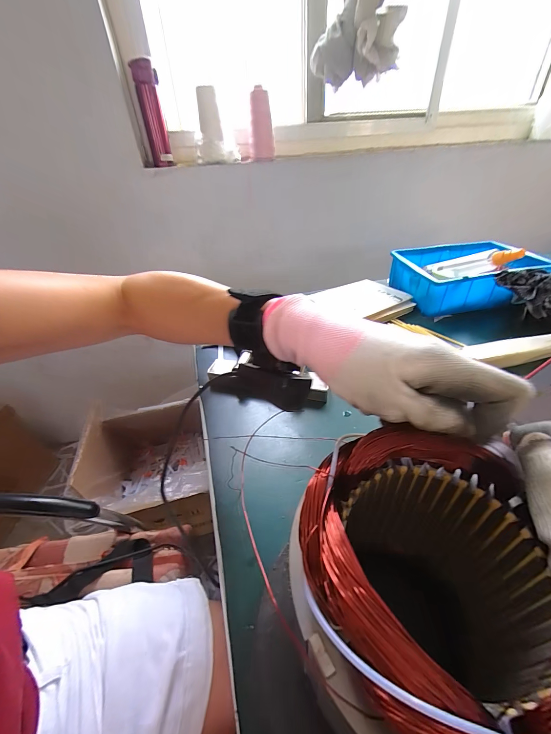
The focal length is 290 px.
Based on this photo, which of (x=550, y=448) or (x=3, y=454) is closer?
(x=550, y=448)

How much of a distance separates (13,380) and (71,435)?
0.29 m

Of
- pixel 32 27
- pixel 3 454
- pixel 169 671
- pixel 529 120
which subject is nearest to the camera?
pixel 169 671

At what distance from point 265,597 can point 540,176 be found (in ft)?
5.41

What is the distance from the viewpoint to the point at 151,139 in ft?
2.53

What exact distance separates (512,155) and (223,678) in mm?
1710

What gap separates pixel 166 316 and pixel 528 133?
5.202 feet

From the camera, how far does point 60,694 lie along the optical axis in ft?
0.94

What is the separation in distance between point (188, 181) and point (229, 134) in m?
0.25

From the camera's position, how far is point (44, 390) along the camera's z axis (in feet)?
3.50

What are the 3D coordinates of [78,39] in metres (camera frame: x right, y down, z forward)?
(-0.433, -0.722, 0.647)

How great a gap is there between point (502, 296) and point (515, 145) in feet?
3.10

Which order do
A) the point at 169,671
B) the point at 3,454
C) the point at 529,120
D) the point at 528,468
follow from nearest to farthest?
the point at 528,468 → the point at 169,671 → the point at 3,454 → the point at 529,120

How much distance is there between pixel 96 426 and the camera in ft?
2.82

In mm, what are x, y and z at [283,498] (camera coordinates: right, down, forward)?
(9, 152, 336)

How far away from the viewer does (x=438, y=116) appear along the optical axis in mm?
1022

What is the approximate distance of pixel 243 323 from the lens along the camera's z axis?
0.723ft

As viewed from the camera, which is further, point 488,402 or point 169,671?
point 169,671

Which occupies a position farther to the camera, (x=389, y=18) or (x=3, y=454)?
(x=3, y=454)

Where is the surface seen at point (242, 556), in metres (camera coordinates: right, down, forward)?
(-0.033, 0.189, 0.290)

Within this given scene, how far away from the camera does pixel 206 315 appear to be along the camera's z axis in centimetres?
24.8

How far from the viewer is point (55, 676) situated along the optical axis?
0.29 metres

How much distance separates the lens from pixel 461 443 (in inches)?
6.77
